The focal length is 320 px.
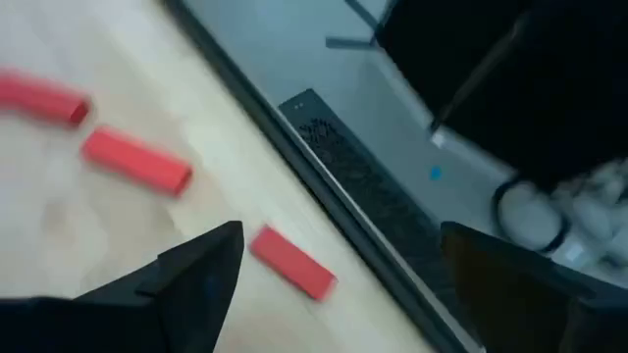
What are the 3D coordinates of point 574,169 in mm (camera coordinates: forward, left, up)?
(1185, -978, 35)

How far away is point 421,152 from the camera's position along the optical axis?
4.572 ft

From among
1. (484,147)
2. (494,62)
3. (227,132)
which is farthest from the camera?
(484,147)

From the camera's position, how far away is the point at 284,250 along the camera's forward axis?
270mm

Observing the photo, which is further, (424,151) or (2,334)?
(424,151)

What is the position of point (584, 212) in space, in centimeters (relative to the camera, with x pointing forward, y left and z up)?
(143.3, -122.7, -15.5)

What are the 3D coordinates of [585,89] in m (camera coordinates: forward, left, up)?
(0.972, -0.835, 0.275)

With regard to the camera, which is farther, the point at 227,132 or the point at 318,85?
the point at 318,85

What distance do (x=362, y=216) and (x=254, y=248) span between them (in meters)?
0.100

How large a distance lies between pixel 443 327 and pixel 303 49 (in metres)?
1.454

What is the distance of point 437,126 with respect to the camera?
4.674 ft

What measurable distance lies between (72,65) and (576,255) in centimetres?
175.5

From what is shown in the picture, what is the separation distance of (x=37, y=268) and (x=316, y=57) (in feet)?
4.695

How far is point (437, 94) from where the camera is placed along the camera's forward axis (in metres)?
1.362

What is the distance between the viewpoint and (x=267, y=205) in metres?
0.294

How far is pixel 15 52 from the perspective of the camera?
308mm

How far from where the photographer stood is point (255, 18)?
1534 millimetres

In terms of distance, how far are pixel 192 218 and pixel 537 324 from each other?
10.29 inches

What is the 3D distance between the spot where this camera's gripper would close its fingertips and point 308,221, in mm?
188

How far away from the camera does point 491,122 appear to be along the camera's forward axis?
125.4cm

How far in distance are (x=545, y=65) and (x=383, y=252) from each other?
1.056m

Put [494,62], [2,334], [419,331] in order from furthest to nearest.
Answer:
1. [494,62]
2. [419,331]
3. [2,334]

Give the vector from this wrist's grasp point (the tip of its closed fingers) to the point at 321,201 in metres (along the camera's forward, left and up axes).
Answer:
(0.192, 0.005, -0.003)

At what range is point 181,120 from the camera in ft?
1.022

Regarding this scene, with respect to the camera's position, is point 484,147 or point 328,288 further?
point 484,147

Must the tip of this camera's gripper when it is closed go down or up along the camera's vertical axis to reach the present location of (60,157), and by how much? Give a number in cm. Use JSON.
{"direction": "up", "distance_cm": 3.7}

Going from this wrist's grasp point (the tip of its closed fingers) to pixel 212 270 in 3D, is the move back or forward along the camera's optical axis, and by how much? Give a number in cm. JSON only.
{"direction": "back", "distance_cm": 2.9}
